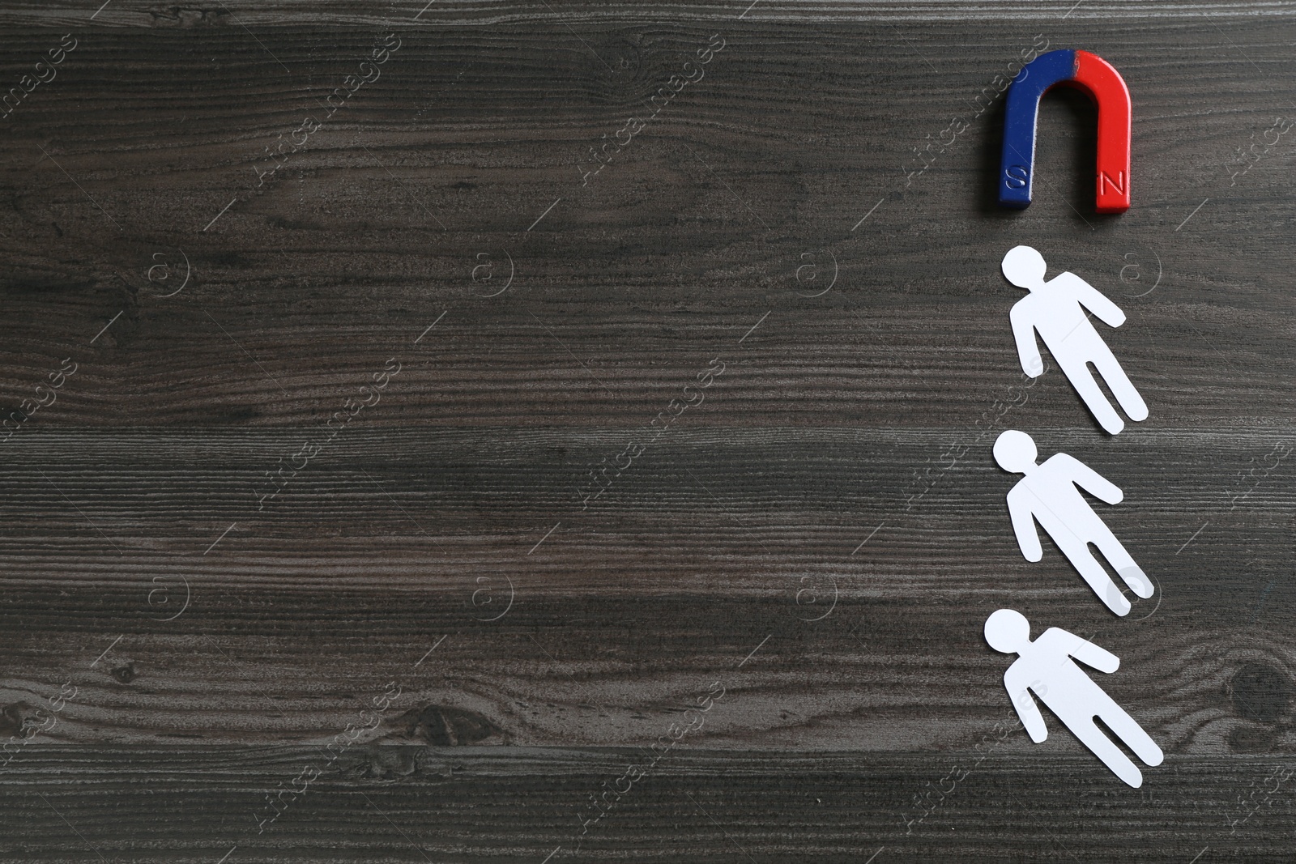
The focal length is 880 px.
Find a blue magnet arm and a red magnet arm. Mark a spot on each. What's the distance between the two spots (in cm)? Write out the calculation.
Blue magnet arm: at (1027, 122), depth ≈ 41.3 cm
Red magnet arm: at (1108, 129), depth ≈ 41.2 cm
Gap across the image ≈ 3.8 cm
Depth gap = 41.3 - 41.2 = 0.1 cm
Total distance = √(gap across the image² + depth gap²) = √(3.8² + 0.1²) = 3.8 cm
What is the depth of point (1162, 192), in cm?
41.9
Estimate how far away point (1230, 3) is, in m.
0.424
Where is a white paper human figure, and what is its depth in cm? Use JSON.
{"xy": [1069, 334], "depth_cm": 41.4}
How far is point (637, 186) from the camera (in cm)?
42.5
